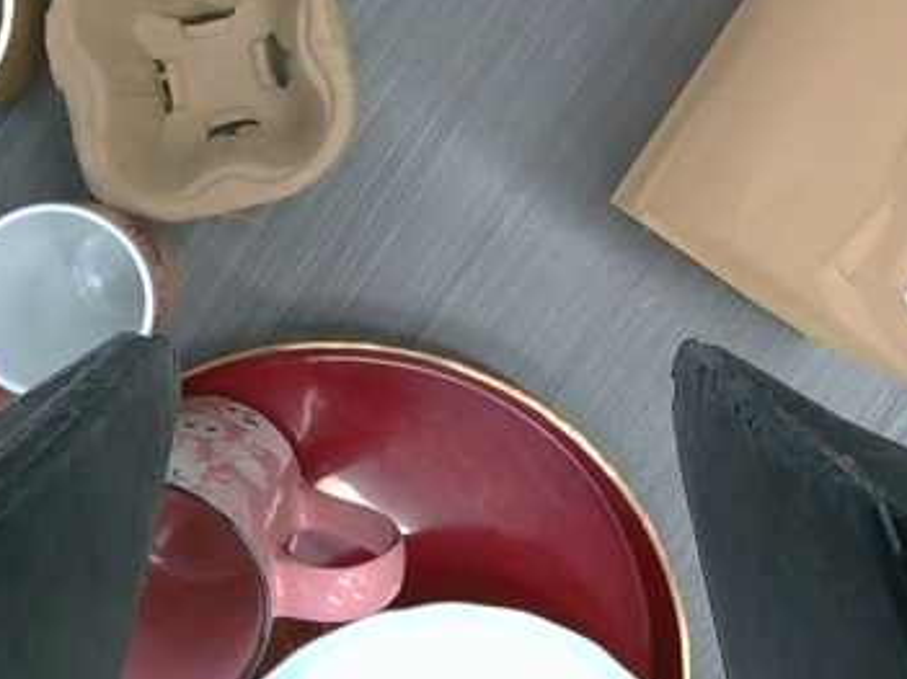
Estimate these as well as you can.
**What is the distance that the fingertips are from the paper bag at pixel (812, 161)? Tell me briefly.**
That's about 14.2 cm.

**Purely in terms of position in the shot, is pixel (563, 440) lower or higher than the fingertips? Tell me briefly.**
In the shot, pixel (563, 440) appears lower than the fingertips.

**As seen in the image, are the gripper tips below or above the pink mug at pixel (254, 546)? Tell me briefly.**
In the image, the gripper tips are above the pink mug at pixel (254, 546).

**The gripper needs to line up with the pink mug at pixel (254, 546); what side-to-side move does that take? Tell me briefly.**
5.7 cm to the left, roughly.

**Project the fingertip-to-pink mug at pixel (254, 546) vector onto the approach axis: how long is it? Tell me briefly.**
4.8 cm.

